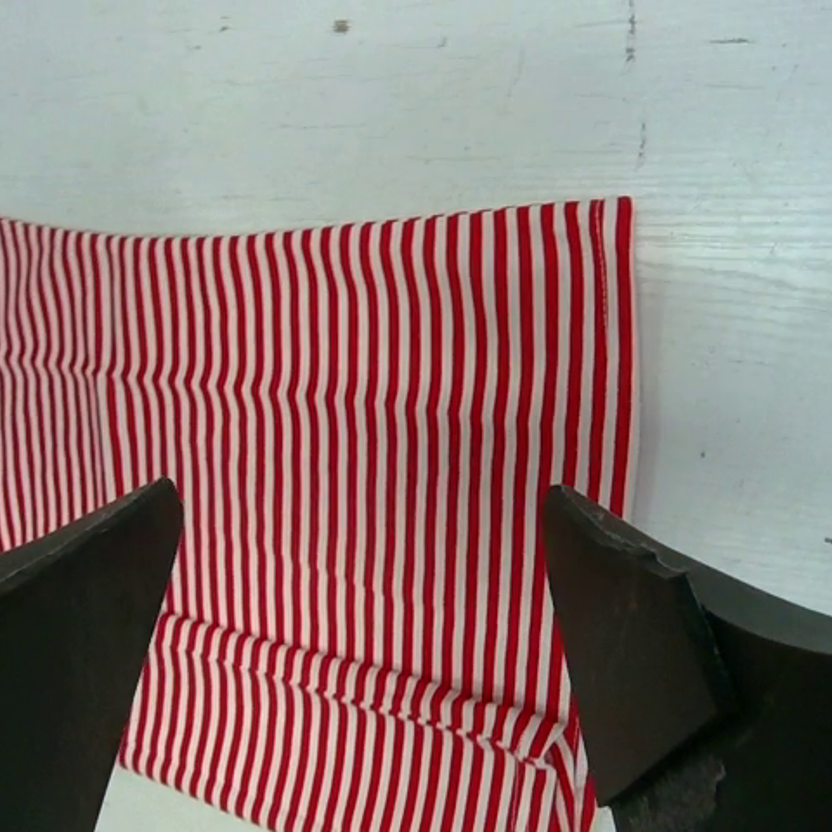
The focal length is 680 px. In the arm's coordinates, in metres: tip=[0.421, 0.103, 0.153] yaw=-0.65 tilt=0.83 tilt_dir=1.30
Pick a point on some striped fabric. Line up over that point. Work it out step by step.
Striped fabric: at (361, 399)
Going straight down, the gripper lands at: (499, 428)
Offset right in the picture ≈ -0.059 m
Offset up in the picture ≈ 0.009 m
Picture right, in the arm's axes = (cos(yaw), sin(yaw)) = (cos(-0.65), sin(-0.65)) = (0.796, -0.605)
Picture up, in the arm's axes = (-sin(yaw), cos(yaw)) = (0.605, 0.796)
Move = offset right × picture right + offset up × picture up = -0.059 × (0.796, -0.605) + 0.009 × (0.605, 0.796) = (-0.042, 0.043) m
Goal = tip + move = (0.421, 0.103) + (-0.042, 0.043) = (0.379, 0.146) m
Length of the move = √((-0.042)² + 0.043²) = 0.060 m
Lined up to begin with (within 0.02 m)? 0.060 ≥ 0.02, so no
